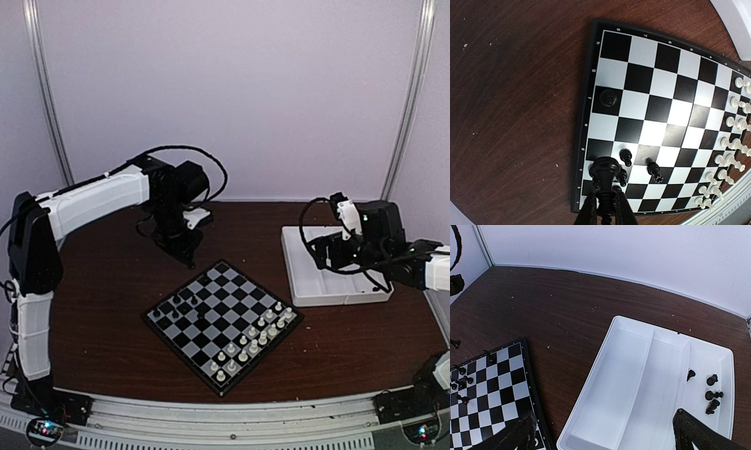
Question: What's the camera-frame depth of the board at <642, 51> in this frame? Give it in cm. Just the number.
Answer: 16.6

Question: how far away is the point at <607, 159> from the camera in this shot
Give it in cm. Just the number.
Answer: 10.8

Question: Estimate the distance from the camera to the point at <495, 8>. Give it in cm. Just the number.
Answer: 15.2

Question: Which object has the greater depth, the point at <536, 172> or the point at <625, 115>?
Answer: point at <536, 172>

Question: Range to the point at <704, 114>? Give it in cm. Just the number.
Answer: 18.9

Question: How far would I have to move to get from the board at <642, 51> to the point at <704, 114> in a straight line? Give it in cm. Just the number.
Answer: 12.0

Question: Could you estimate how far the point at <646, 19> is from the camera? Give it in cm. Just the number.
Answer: 17.1

